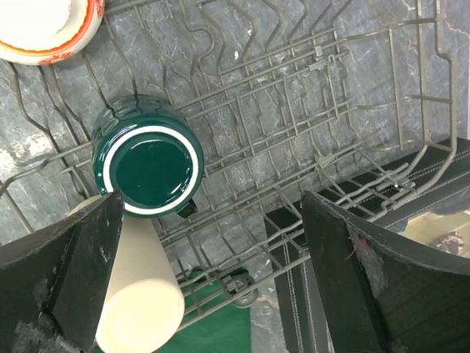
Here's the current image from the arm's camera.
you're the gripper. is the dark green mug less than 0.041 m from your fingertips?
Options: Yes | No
No
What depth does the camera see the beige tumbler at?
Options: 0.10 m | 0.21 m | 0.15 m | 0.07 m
0.21 m
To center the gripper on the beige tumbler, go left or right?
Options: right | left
left
